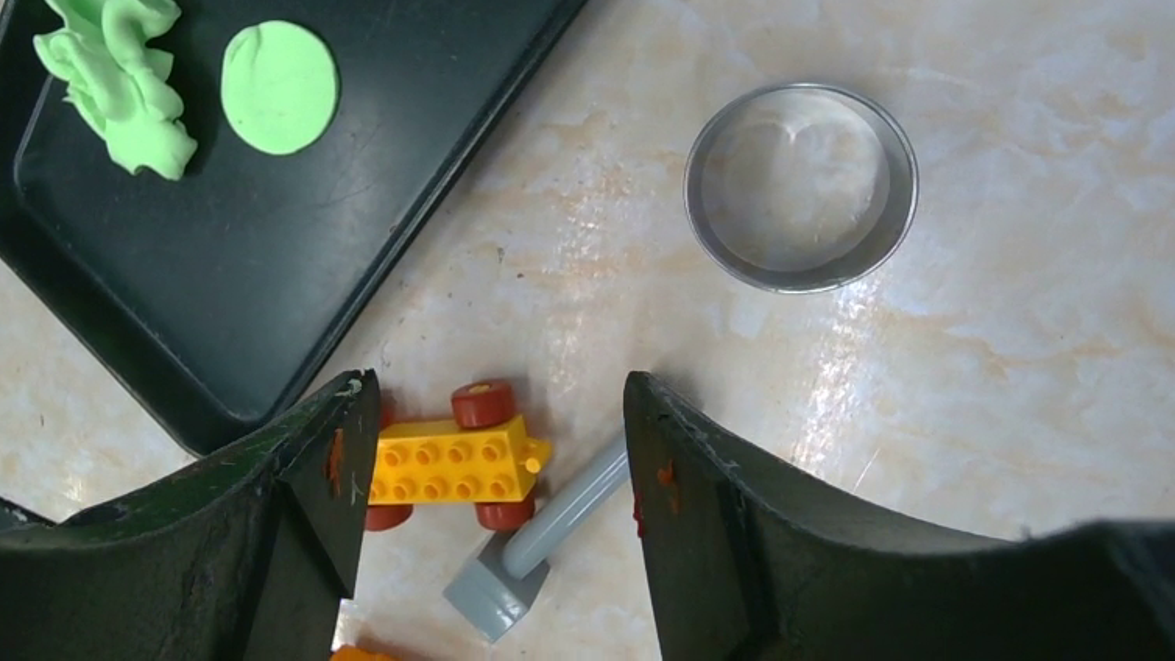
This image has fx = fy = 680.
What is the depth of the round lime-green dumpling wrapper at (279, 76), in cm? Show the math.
True size ≈ 6.0 cm
Edges: (279, 21), (279, 155)
Apparent size = 155 − 21 = 134 px
Depth = focal length × true size / apparent size = 680 × 6.0 / 134 = 30.4 cm
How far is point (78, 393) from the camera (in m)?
0.407
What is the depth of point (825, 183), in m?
0.245
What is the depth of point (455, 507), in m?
0.329
